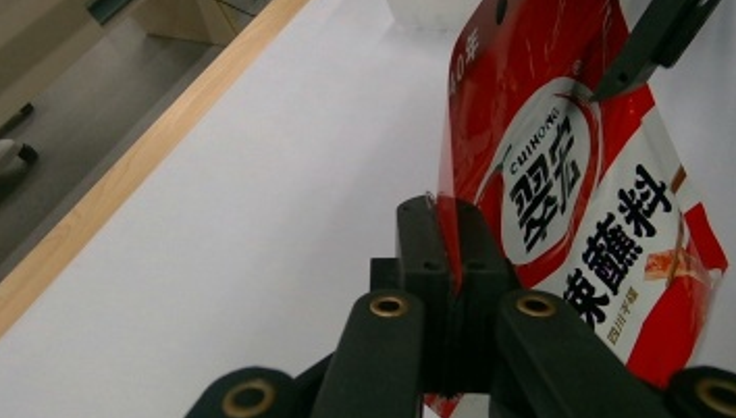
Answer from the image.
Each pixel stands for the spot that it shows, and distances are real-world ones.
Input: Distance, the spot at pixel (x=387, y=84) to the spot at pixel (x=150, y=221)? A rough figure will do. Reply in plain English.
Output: ~0.24 m
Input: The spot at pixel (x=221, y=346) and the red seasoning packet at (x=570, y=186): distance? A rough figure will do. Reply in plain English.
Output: Roughly 0.25 m in a straight line.
